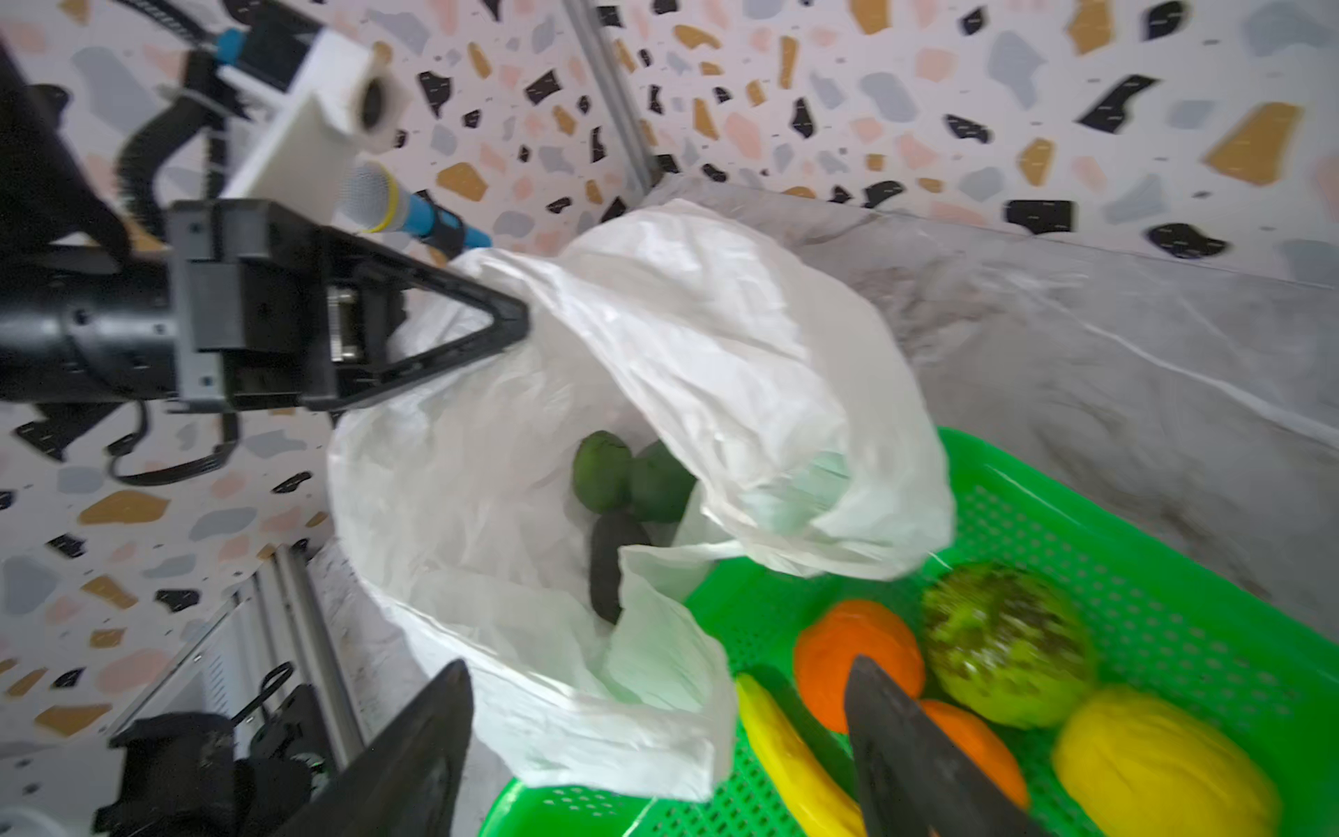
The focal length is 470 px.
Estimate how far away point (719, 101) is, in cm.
58.4
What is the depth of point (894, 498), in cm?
22.2
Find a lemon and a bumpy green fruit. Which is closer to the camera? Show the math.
Lemon: at (1160, 761), depth ≈ 19.8 cm
Bumpy green fruit: at (1006, 646), depth ≈ 23.0 cm
Compare the depths: 19.8 < 23.0
Closer to the camera: lemon
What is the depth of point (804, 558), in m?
0.22
